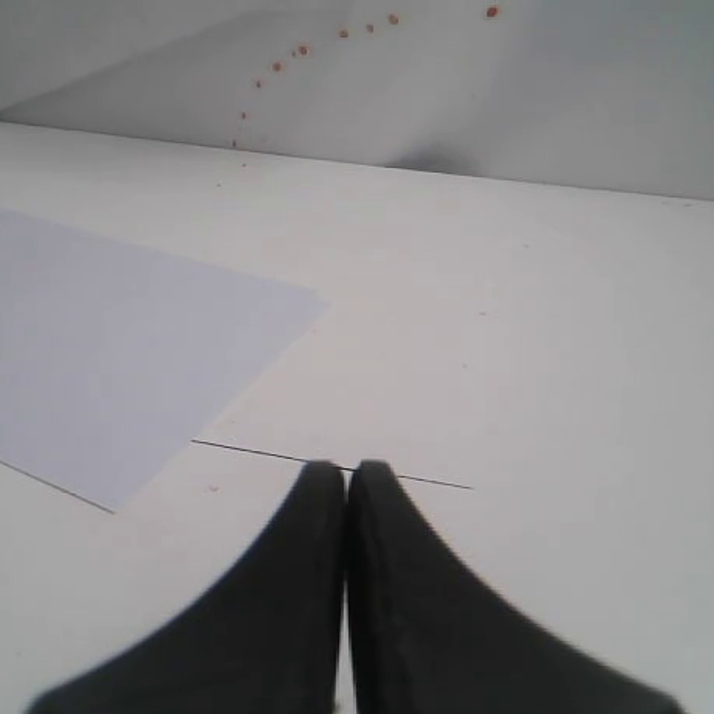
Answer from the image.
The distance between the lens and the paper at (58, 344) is 45.2 cm.
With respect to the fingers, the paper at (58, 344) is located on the left.
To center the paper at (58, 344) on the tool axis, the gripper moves 16.0 cm to the left and 8.6 cm down.
